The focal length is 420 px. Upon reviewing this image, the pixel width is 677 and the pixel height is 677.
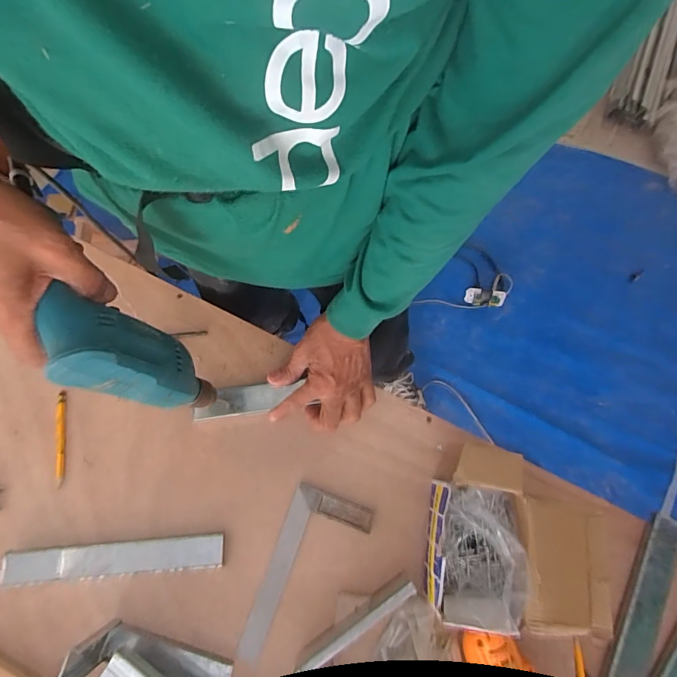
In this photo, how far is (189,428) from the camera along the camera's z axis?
550 mm

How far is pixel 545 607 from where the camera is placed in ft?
1.32

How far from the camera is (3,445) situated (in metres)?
0.54

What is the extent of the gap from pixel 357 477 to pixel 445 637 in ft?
0.63

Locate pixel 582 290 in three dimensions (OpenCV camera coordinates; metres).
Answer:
(0.736, -0.144, 1.268)

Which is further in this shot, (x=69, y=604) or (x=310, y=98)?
(x=69, y=604)

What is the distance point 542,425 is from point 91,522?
1093 mm

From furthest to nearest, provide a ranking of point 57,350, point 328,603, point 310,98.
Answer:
1. point 328,603
2. point 57,350
3. point 310,98

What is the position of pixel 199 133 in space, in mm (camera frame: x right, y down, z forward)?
(-76, -111, 229)

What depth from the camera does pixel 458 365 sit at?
124.3cm

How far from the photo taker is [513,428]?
115.7 cm

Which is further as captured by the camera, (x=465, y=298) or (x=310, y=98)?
(x=465, y=298)

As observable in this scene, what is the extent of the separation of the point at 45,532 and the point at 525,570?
0.55 m

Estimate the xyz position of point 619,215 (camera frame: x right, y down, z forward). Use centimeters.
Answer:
(81.4, -35.6, 122.2)

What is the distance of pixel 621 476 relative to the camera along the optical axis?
1094 millimetres

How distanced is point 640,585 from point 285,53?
626mm

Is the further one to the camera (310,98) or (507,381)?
(507,381)

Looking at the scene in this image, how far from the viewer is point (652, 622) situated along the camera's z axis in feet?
1.52

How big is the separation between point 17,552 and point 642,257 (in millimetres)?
1577

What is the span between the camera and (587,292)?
127.2cm

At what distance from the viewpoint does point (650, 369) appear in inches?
47.75

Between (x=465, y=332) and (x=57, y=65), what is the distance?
1.20 metres

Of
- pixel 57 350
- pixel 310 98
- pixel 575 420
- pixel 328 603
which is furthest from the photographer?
pixel 575 420
